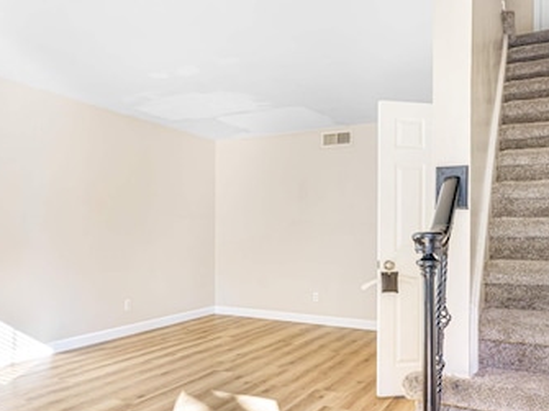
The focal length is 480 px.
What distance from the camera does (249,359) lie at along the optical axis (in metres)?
4.35

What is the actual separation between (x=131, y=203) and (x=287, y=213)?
2.12m

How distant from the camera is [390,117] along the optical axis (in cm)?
360

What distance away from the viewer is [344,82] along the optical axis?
467 centimetres

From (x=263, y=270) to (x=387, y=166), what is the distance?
11.2 feet

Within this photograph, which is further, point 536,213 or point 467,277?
point 536,213

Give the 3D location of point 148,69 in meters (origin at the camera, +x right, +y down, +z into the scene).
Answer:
(-1.08, -1.13, 4.11)

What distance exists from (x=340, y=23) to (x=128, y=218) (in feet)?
10.7

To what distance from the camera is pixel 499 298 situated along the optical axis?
2.27 m

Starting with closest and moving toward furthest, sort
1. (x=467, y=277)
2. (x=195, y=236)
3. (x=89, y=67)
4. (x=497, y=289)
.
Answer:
(x=467, y=277) < (x=497, y=289) < (x=89, y=67) < (x=195, y=236)

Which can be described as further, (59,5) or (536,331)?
(59,5)

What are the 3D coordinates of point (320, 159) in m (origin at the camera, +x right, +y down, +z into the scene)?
(0.58, -0.57, 6.41)

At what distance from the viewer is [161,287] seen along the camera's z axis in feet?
19.5

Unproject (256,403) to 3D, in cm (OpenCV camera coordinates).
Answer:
(-13, 138, 317)

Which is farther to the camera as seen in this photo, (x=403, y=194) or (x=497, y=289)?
(x=403, y=194)

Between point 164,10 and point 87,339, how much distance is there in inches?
135

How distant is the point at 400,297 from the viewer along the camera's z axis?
11.5 feet

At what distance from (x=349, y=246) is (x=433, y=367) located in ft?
15.8

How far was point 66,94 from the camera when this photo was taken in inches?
187

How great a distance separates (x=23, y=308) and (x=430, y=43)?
4131mm

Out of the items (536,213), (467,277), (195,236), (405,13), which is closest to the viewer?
(467,277)

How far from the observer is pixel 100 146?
17.0ft

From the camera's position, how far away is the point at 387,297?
11.5 feet
